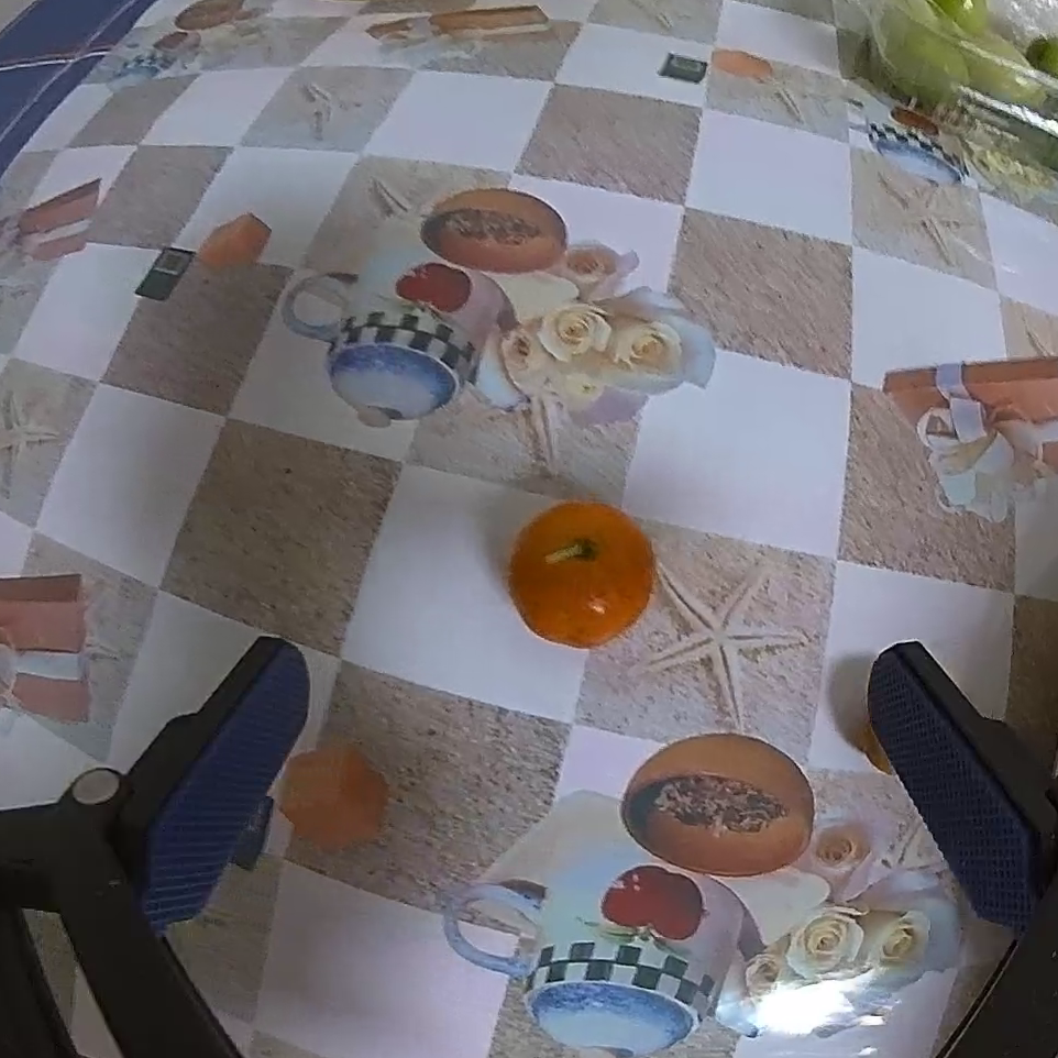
**Question:** How wide does the tangerine measure, in centimeters?
**Answer:** About 3.7 cm across.

**Question:** Order the tangerine and the tablecloth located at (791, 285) by distance to the camera: which is closest?
**Answer:** Pretty sure it's the tangerine.

